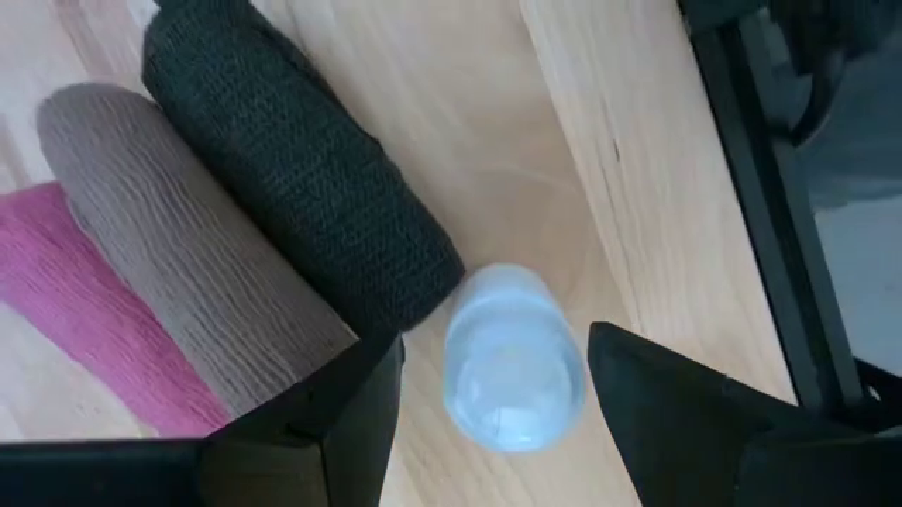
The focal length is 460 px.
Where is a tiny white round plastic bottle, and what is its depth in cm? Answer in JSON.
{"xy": [512, 359], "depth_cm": 10.6}
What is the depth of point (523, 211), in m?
0.148
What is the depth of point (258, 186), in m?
0.118
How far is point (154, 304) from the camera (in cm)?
11.6
